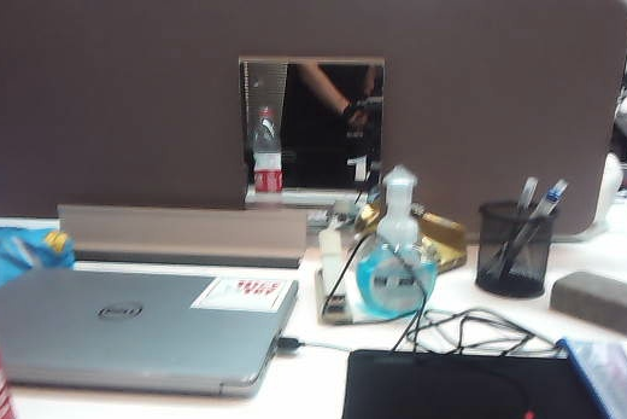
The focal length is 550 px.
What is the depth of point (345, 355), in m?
0.52
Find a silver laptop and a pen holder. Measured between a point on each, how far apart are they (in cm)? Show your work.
Silver laptop: at (157, 332), depth ≈ 50.8 cm
Pen holder: at (516, 240), depth ≈ 63.4 cm
Gap in the image plane ≈ 38.4 cm
Depth gap = 63.4 − 50.8 = 12.6 cm
Straight-line distance = √(gap in the image plane² + depth gap²) = √(38.4² + 12.6²) = 40.4 cm
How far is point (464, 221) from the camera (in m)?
0.82
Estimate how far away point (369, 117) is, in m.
0.77
